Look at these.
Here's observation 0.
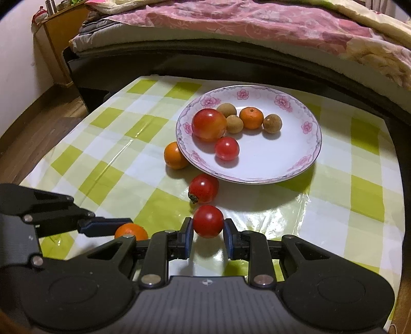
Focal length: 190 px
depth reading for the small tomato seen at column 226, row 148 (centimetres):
21.1
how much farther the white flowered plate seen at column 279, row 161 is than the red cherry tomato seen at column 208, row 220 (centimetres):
8.0
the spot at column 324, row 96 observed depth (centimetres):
25.2
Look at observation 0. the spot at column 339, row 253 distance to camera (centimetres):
15.0
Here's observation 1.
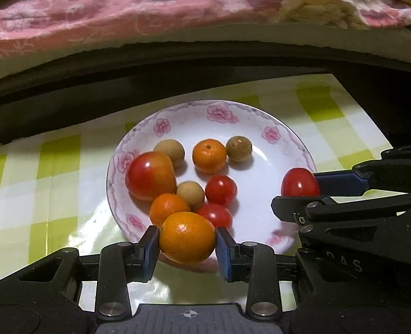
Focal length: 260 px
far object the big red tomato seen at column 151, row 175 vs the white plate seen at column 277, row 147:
white plate
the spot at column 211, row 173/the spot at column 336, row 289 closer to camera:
spot at column 336, row 289
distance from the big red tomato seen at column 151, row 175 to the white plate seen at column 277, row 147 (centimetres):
12.9
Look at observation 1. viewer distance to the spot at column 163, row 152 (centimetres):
23.3
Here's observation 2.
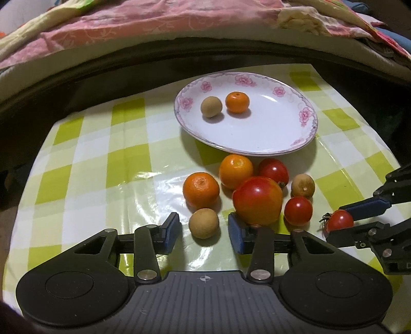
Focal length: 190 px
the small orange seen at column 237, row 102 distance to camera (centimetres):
23.9
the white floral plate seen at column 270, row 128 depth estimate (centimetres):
23.5
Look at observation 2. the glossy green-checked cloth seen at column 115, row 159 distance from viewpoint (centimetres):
21.6
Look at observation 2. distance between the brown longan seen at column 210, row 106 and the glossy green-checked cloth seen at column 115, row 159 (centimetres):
13.5
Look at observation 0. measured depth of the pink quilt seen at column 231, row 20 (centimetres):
21.8
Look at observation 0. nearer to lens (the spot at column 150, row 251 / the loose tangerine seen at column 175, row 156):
spot at column 150, row 251
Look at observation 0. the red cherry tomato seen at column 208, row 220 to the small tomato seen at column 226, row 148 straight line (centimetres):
10.1
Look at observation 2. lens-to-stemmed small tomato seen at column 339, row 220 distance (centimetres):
13.5
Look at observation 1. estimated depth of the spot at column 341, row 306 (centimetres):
5.6
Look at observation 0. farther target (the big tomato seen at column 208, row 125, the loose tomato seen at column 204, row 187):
big tomato
